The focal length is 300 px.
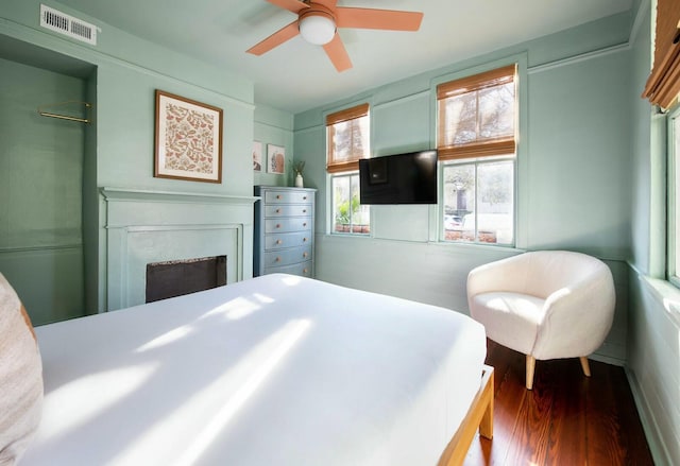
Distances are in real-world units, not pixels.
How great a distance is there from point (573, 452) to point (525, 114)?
8.22 feet

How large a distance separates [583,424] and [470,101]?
2711mm

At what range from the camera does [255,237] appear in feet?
12.2

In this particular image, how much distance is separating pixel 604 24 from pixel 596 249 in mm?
1761

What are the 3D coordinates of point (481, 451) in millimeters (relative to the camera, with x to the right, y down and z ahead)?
(693, 1069, 1462)

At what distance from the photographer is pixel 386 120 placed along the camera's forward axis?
3549 mm

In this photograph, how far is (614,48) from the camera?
2.29m

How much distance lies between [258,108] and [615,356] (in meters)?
4.62

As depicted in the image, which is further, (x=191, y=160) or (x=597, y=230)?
(x=191, y=160)

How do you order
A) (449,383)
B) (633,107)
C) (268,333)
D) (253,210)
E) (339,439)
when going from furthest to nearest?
(253,210) → (633,107) → (268,333) → (449,383) → (339,439)

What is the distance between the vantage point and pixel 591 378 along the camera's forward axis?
2107mm

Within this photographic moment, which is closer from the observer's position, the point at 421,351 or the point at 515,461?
the point at 421,351

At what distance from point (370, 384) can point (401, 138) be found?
10.0ft

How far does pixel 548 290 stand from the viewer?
2371mm

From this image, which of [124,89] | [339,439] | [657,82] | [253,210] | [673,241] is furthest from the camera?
[253,210]

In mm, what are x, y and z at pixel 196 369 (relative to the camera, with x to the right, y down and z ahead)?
(-443, 422, 922)

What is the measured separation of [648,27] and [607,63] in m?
0.52

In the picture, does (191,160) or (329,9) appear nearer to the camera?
(329,9)

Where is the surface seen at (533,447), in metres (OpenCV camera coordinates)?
(0.96, 1.06, 1.49)

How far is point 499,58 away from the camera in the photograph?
9.18 ft

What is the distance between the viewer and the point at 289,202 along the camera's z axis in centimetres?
388

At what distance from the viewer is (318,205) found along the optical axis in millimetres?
4316

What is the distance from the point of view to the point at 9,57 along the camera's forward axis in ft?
7.59
